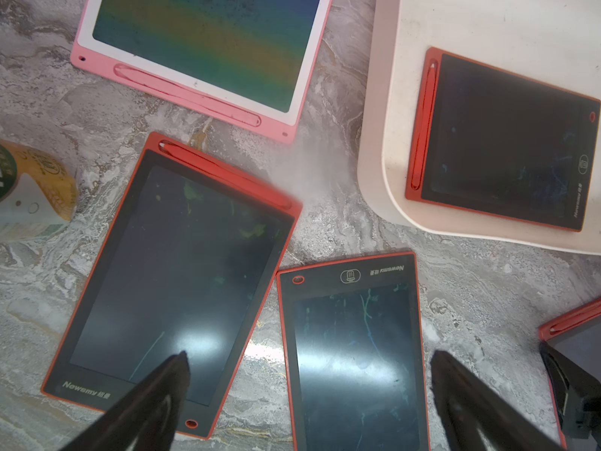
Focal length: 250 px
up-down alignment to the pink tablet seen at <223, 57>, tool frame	0.108 metres up.
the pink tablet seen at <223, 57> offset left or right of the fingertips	0.076 metres left.
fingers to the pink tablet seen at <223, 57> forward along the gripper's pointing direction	0.198 metres.
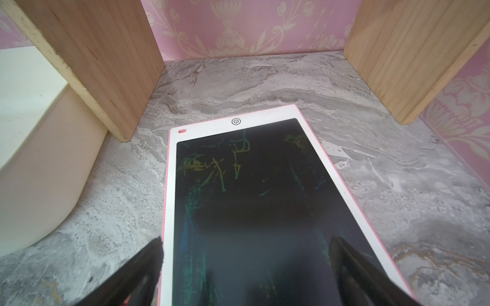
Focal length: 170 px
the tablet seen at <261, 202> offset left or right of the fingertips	0.015 metres right.
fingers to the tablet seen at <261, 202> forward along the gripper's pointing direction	0.072 metres.
